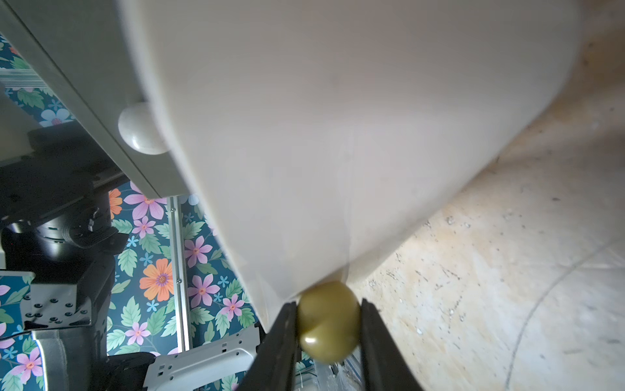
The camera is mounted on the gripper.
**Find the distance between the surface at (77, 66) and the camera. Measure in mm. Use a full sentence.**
The depth of the surface at (77, 66) is 114 mm.

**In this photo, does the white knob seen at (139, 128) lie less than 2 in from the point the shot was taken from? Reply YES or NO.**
NO

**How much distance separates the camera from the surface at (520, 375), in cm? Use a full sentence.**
The surface at (520, 375) lies at roughly 12.0 cm from the camera.

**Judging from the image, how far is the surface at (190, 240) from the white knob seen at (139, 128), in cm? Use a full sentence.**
The distance of the surface at (190, 240) from the white knob seen at (139, 128) is about 78.0 cm.

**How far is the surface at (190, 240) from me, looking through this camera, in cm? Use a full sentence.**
The range from the camera to the surface at (190, 240) is 78.5 cm.

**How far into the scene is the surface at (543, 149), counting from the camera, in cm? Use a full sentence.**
In camera coordinates, the surface at (543, 149) has a depth of 9.6 cm.

